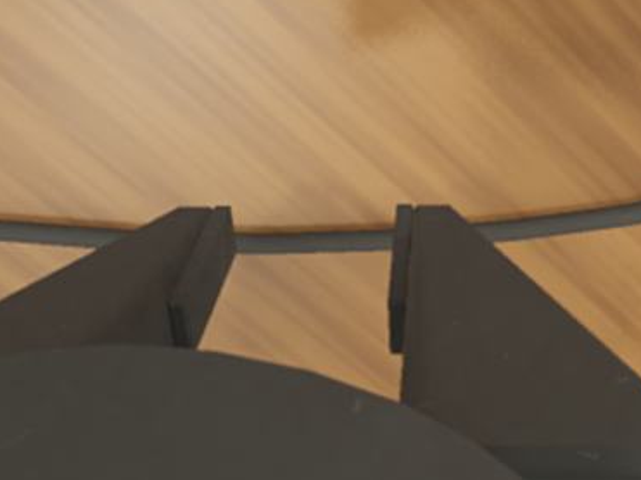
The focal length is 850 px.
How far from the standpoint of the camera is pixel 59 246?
19.5 cm

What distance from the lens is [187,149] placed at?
0.18m

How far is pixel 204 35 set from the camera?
16.9 cm

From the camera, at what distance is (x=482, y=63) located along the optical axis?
0.16 meters
